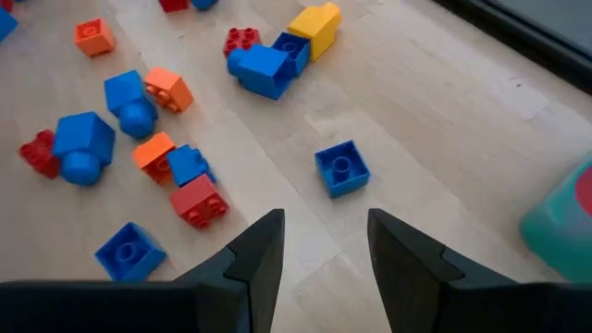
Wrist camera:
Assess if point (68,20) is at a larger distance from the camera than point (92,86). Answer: yep
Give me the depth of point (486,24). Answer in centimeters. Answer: approx. 29.9 cm
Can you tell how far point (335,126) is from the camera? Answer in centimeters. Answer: approx. 26.7 cm
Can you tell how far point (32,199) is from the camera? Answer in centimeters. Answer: approx. 26.2 cm
